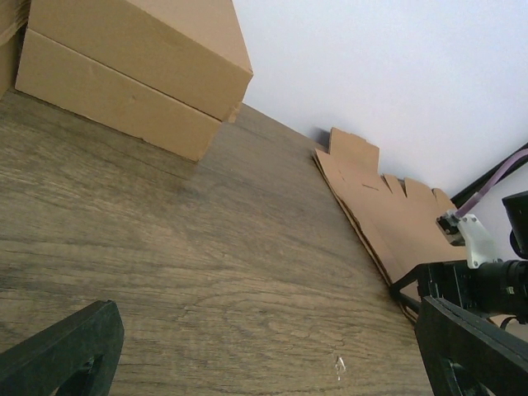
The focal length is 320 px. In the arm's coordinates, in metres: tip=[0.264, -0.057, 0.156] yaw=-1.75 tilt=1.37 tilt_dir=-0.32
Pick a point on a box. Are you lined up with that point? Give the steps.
Box: pixel (63, 77)
Going straight down, the gripper lands: below the image
Error right in the image: about -0.149 m
Error up in the image: about 0.243 m
Image right, in the arm's axes = (cos(yaw), sin(yaw)) = (cos(-1.75), sin(-1.75)) = (-0.178, -0.984)
Image up, in the arm's axes = (-sin(yaw), cos(yaw)) = (0.984, -0.178)
Move = error right * image right + error up * image up = -0.149 * (-0.178, -0.984) + 0.243 * (0.984, -0.178) = (0.266, 0.103) m
New position = tip + move = (0.264, -0.057) + (0.266, 0.103) = (0.530, 0.046) m
Length of the move = sqrt(0.266^2 + 0.103^2) = 0.285 m
Lined up (within 0.02 m)? 0.285 >= 0.02, so no
